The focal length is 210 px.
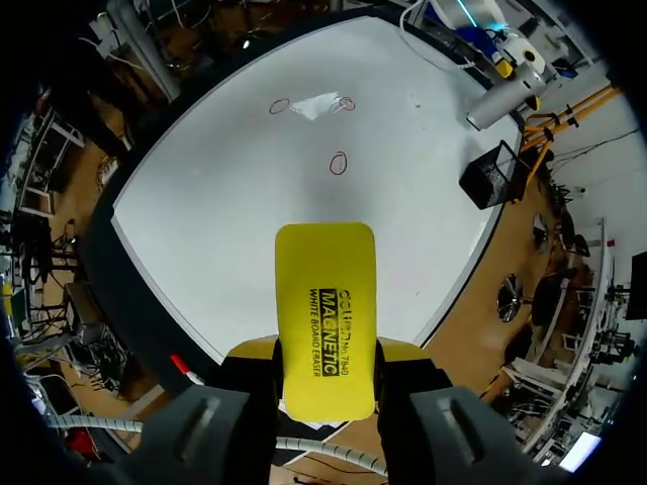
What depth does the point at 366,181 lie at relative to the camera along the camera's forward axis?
0.298m

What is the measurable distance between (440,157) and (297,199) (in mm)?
258

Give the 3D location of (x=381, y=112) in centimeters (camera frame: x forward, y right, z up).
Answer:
(31.1, 9.2, 23.5)

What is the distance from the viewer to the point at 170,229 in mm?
268

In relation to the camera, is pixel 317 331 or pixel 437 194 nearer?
pixel 317 331

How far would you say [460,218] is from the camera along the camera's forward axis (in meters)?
0.309

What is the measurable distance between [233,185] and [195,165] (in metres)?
0.087

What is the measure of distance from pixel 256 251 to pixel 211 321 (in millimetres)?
127

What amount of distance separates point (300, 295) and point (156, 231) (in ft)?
1.072

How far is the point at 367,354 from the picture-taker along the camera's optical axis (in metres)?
0.086

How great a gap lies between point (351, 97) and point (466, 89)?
0.344 meters

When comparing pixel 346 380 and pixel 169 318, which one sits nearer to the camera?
pixel 346 380

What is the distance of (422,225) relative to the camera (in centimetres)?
30.1

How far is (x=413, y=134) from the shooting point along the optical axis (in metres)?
0.313

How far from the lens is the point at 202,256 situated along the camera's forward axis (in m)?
0.271

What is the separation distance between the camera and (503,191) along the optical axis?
236 mm

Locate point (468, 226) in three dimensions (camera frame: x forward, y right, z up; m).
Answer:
(0.310, 0.241, 0.036)

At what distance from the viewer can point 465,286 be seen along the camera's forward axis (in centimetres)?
31.0

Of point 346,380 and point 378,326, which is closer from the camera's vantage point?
point 346,380

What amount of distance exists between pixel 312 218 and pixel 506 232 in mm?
1656

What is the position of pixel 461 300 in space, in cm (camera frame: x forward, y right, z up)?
(112.8, 83.8, -33.6)
